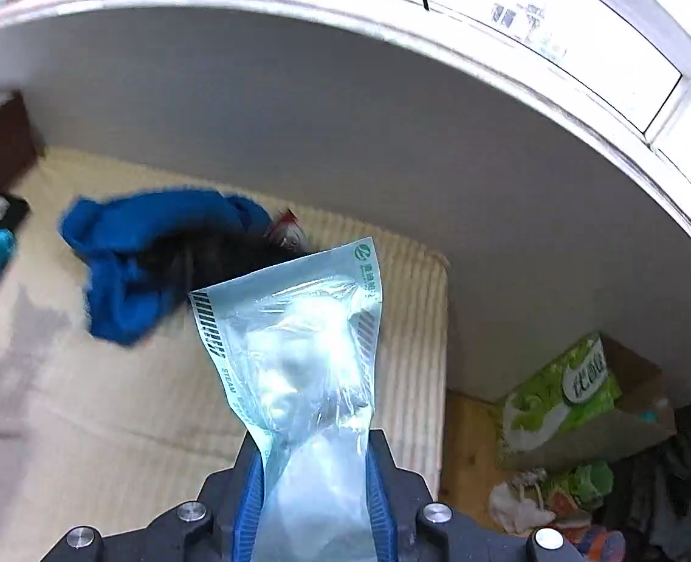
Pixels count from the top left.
Question: What's the distance from my viewpoint to the spot at pixel (312, 545) in cm? Tell me briefly.
Answer: Estimated at 8 centimetres.

Question: Tell me which of the spot at pixel (391, 123) and the green box @ (563, 395) sits nearer to the lens. Answer in a sentence.
Answer: The spot at pixel (391, 123) is closer to the camera.

Question: From the camera's point of view, which is nearer: the spot at pixel (33, 549) or the spot at pixel (451, 191)? Answer in a sentence.
Answer: The nearer one is the spot at pixel (33, 549).

Question: Camera distance of the spot at pixel (304, 469) in cm? Answer in a sentence.
Answer: Its depth is about 10 centimetres.

Question: How far is the spot at pixel (154, 494) from me, looking through this camera in cm? Tell me briefly.
Answer: Depth: 18 centimetres.

Question: What's the spatial distance between the green box @ (563, 395) and the spot at pixel (391, 123) in cm? Tell me briefly.
Answer: roughly 40 centimetres

